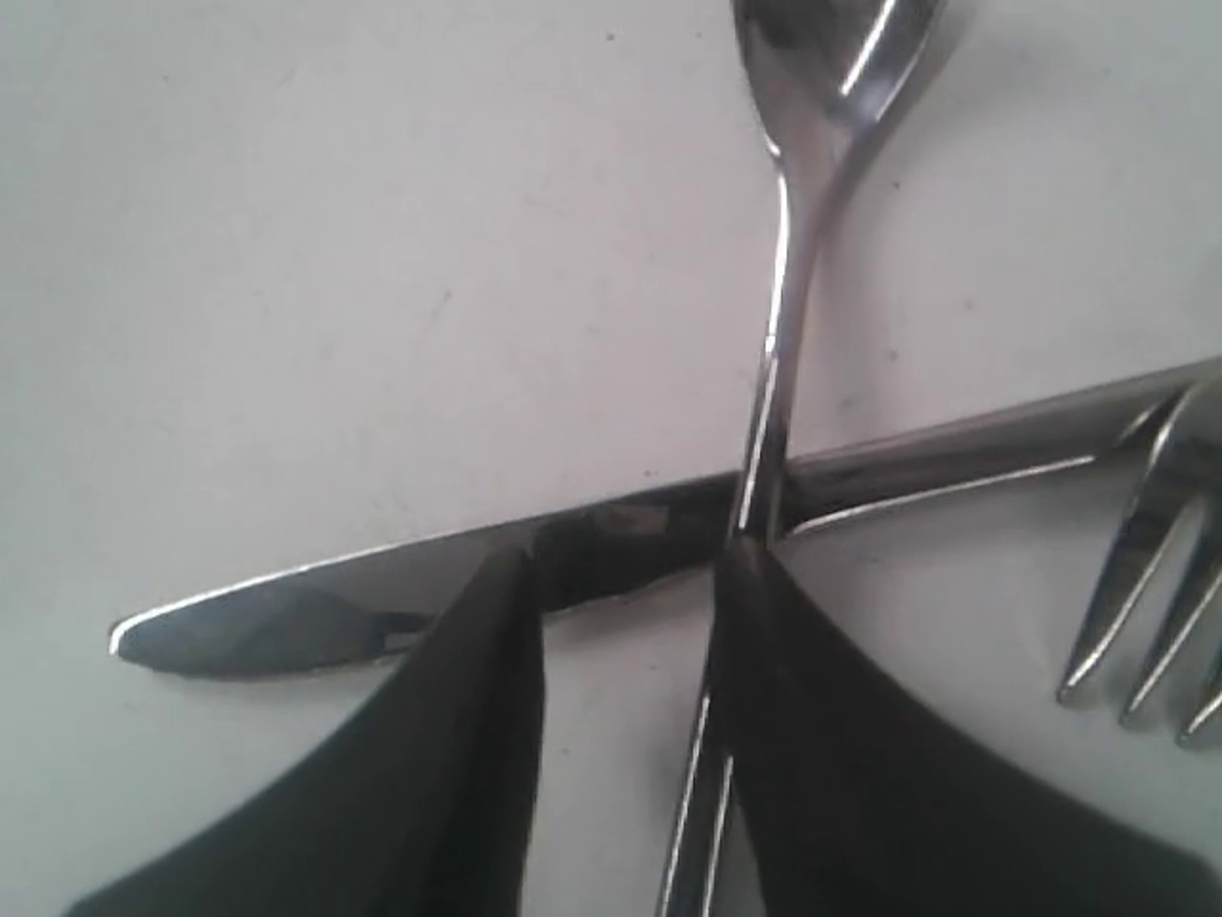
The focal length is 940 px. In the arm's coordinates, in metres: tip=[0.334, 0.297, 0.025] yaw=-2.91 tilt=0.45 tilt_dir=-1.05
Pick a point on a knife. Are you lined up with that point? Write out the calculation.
Knife: at (354, 610)
Going straight down, the gripper lands at: (616, 648)
Gap right in the picture ≈ -0.036 m
Gap up in the picture ≈ 0.004 m
Picture right, in the arm's axes = (cos(yaw), sin(yaw)) = (cos(-2.91), sin(-2.91)) = (-0.973, -0.230)
Picture up, in the arm's axes = (-sin(yaw), cos(yaw)) = (0.230, -0.973)
Move = gap right * picture right + gap up * picture up = -0.036 * (-0.973, -0.230) + 0.004 * (0.230, -0.973) = (0.036, 0.004) m
Target = tip + move = (0.334, 0.297) + (0.036, 0.004) = (0.370, 0.301) m
Distance to move = sqrt(0.036^2 + 0.004^2) = 0.036 m
Lined up (within 0.02 m)? 0.036 >= 0.02, so no
